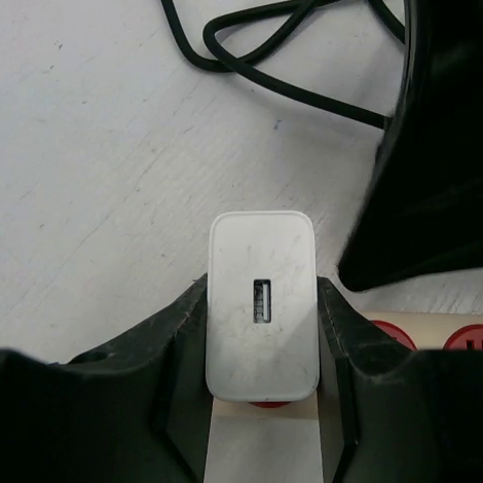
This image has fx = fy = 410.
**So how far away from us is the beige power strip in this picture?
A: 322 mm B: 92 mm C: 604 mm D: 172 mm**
D

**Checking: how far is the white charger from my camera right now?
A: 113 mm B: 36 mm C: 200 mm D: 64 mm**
A

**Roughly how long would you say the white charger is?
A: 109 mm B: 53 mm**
B

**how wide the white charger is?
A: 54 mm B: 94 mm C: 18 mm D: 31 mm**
D

